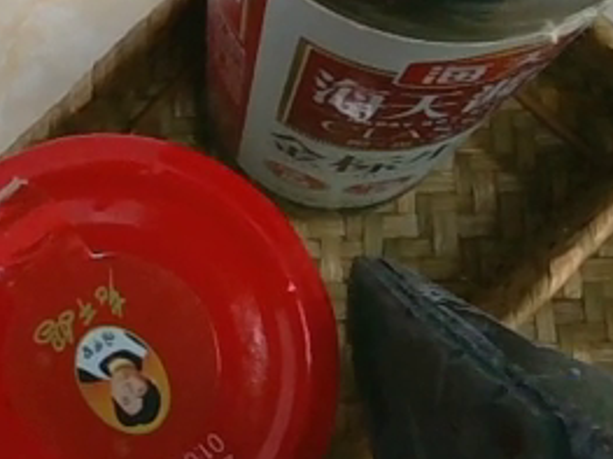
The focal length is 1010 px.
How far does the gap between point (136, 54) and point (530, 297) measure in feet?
0.33

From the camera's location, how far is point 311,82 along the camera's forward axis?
6.37 inches

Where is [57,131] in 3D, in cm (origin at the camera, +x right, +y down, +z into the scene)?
(-5.7, -2.2, 22.6)

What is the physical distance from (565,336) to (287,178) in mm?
100

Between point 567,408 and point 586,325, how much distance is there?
196 mm

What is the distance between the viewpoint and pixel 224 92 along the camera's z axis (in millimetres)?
207

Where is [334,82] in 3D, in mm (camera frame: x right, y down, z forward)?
(4, -22, 157)

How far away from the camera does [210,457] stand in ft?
0.43

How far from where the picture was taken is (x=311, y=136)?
19.2 centimetres

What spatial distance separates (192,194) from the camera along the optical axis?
13.5cm

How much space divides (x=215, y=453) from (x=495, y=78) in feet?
0.22

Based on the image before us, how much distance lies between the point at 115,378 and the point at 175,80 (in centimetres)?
15.5

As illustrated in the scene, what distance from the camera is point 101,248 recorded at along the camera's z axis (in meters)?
0.13

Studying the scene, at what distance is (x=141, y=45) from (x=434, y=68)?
4.05 inches

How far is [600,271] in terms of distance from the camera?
0.29m

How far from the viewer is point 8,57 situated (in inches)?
11.23

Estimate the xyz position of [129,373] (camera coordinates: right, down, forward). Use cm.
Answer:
(-2.3, 1.9, 13.1)

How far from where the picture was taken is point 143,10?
0.958 feet
